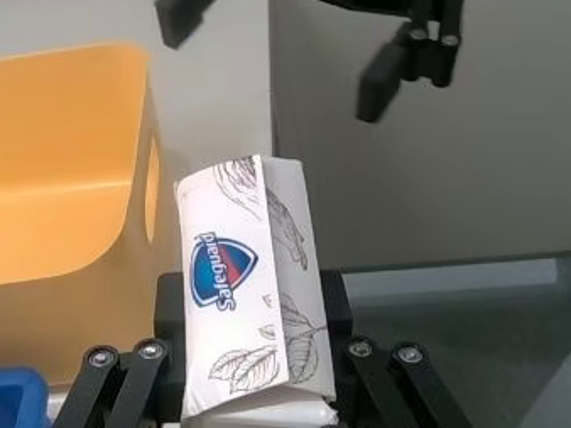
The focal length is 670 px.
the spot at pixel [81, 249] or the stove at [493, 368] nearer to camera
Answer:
not in the image
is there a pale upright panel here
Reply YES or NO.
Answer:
YES
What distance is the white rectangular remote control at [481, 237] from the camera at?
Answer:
no white rectangular remote control in this image
